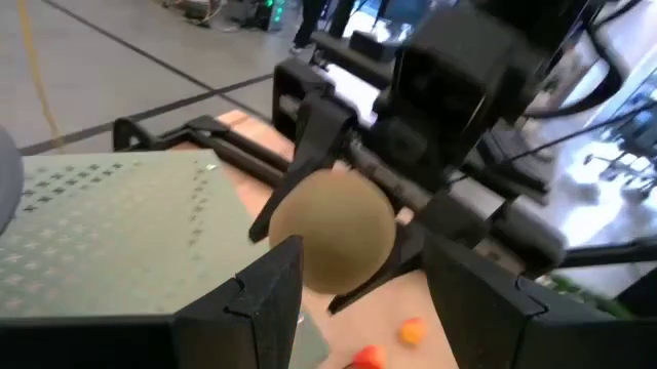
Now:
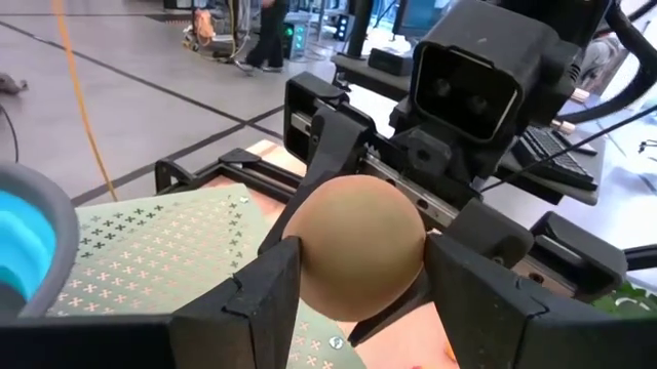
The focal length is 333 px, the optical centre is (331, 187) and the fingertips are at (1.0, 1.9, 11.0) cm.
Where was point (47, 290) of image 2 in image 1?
out of view
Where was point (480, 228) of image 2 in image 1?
[449, 215]
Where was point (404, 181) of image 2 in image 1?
[385, 166]
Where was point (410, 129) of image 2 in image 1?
[390, 119]
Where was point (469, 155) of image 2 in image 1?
[443, 146]
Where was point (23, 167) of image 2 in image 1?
out of view
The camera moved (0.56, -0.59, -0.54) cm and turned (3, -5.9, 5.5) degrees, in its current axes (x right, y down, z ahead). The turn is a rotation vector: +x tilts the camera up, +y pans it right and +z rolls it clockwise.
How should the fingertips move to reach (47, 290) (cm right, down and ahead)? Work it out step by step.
In image 1: out of view, so can't triangulate
Estimated depth ≈ 13.2 cm
Right of the camera = (x - centre x) · depth / focal length = (47 - 331) · 13.2 / 333 = -11.3 cm
Down from the camera = (y - centre y) · depth / focal length = (290 - 187) · 13.2 / 333 = 4.1 cm
Offset = (right, down, depth) - fingertips = (-11.3, 4.1, 13.2) - (1.0, 1.9, 11.0) = (-12.3, 2.2, 2.2) cm
Is that point where the fingertips would close? no
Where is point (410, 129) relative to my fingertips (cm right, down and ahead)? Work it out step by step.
In image 1: (390, 119)
Lens distortion: small
Without the rotation = (390, 119) rotated by (-3, 5.9, -5.5) degrees = (419, 129)
Shift in x = 419 - 410 = 9 px, too small to triangulate
Estimated depth ≈ 17.4 cm
Right of the camera = (x - centre x) · depth / focal length = (410 - 331) · 17.4 / 333 = 4.1 cm
Down from the camera = (y - centre y) · depth / focal length = (129 - 187) · 17.4 / 333 = -3.0 cm
Offset = (right, down, depth) - fingertips = (4.1, -3.0, 17.4) - (1.0, 1.9, 11.0) = (3.1, -4.9, 6.4) cm
Is that point where the fingertips would close? no
